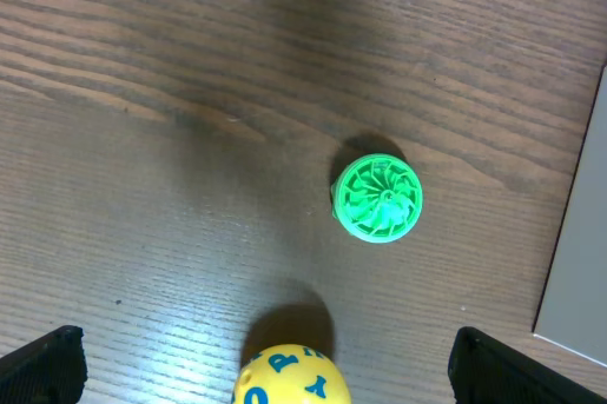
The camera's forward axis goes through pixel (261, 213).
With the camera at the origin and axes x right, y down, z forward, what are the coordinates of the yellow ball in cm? (1.3, 8.7, 18.8)
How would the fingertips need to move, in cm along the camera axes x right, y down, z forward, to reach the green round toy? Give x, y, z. (6.6, -4.7, 12.5)
